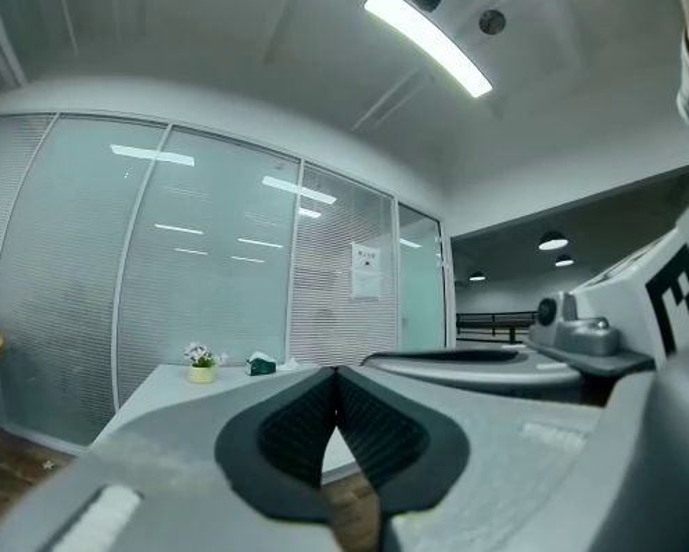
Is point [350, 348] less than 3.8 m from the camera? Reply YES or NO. YES
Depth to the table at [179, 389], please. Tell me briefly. Looking through the camera, the table at [179, 389] is about 0.67 m away.
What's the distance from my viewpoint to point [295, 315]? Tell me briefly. Looking through the camera, point [295, 315] is about 1.40 m away.
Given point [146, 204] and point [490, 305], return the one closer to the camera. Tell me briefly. Comparing point [146, 204] and point [490, 305], the smaller distance from the camera belongs to point [146, 204].
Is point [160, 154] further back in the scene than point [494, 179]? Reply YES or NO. NO
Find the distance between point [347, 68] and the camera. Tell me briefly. The depth of point [347, 68] is 1.47 m.
